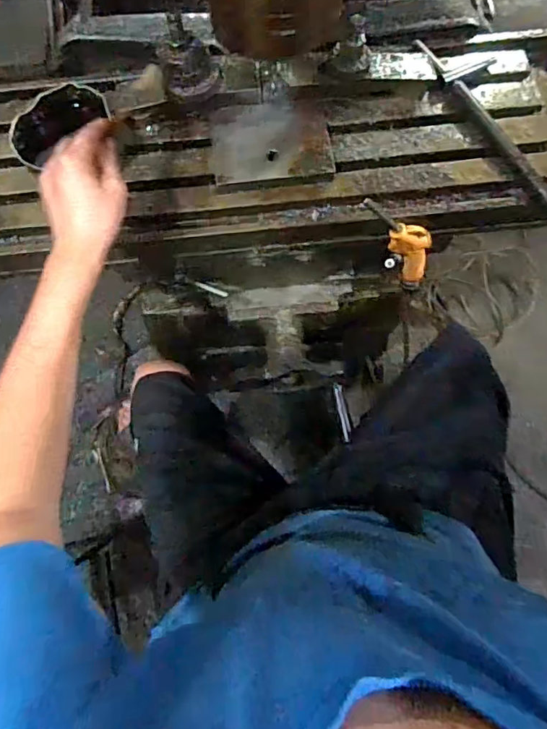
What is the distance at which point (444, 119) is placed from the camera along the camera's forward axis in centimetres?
57.0

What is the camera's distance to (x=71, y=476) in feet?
4.284

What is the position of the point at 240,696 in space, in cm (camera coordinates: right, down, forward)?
(-1.8, 15.3, 27.7)

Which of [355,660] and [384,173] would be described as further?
[384,173]

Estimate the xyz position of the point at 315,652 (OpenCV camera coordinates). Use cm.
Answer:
(2.0, 14.5, 30.3)

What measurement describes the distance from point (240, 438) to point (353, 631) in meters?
0.426

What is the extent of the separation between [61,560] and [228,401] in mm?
420

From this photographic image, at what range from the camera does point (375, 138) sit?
1.848 ft

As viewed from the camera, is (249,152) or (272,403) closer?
(249,152)

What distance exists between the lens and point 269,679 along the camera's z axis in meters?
0.287

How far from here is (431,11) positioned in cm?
58.5

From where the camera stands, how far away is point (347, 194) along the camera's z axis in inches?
21.56

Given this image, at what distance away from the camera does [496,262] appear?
1454 mm

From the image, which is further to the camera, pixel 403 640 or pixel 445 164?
pixel 445 164

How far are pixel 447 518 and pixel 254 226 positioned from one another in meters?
0.381

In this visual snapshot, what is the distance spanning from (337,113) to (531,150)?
0.220 meters

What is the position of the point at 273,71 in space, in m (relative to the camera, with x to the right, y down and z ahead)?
(-0.001, -0.325, 0.525)

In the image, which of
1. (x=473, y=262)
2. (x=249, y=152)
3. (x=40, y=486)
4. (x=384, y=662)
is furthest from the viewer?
(x=473, y=262)

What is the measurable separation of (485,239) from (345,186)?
1059 mm

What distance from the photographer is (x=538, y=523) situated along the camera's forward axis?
4.620 ft

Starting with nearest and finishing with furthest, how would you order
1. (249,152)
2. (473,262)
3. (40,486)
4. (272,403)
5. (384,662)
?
(384,662) → (40,486) → (249,152) → (272,403) → (473,262)

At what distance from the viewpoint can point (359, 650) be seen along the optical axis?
296 millimetres

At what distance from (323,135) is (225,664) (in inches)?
18.64
